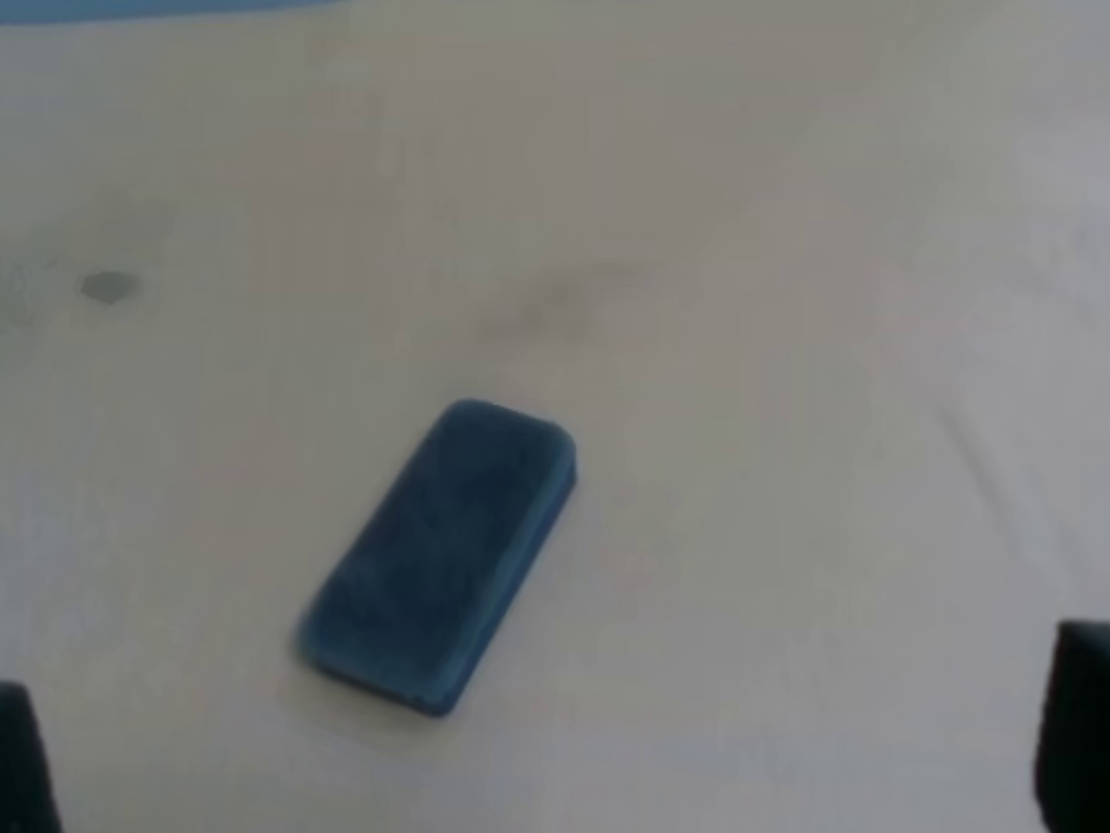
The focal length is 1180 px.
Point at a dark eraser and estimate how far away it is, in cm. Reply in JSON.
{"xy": [438, 556], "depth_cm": 40.3}
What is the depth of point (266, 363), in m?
0.468
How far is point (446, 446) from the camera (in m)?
0.431
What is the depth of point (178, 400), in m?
0.458
